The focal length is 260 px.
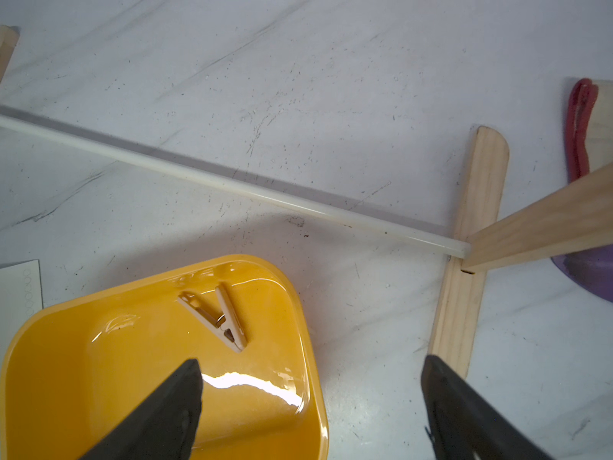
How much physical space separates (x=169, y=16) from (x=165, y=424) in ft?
1.297

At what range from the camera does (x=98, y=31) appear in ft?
1.044

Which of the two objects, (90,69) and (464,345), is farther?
(90,69)

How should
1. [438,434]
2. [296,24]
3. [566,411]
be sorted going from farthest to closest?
1. [296,24]
2. [566,411]
3. [438,434]

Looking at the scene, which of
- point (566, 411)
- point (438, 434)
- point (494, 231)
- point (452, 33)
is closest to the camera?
point (438, 434)

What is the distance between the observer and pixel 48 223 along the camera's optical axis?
0.293 meters

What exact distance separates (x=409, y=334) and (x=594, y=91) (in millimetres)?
254

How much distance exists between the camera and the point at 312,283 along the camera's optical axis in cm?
24.7

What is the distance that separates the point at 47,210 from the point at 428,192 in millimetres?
417

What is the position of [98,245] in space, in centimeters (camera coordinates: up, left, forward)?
(-1.5, 22.7, 28.2)

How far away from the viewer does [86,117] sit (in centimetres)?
30.5

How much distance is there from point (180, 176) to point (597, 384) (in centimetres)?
40.4

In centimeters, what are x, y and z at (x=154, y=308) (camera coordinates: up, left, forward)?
(-7.3, 15.1, 25.8)

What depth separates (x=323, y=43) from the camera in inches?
10.94

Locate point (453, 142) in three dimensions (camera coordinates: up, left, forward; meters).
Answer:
(0.080, -0.143, 0.248)

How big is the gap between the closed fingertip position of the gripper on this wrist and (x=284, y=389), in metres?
0.165

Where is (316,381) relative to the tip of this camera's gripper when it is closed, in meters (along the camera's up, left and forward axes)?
(-0.045, -0.006, 0.077)

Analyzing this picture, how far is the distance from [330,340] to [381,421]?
7.4cm

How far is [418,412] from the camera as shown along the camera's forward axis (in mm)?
223

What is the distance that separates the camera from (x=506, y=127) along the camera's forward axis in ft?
0.798

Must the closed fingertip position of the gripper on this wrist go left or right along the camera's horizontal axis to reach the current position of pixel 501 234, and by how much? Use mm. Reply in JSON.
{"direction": "right", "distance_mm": 129}

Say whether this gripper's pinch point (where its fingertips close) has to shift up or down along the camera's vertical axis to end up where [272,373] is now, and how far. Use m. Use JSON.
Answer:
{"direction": "down", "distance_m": 0.074}

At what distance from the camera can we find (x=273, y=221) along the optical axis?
0.855 feet

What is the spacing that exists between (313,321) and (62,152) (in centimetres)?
34.2

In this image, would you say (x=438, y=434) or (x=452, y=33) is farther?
(x=452, y=33)

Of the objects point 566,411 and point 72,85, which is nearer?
point 566,411

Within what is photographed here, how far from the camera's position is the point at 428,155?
0.818 feet
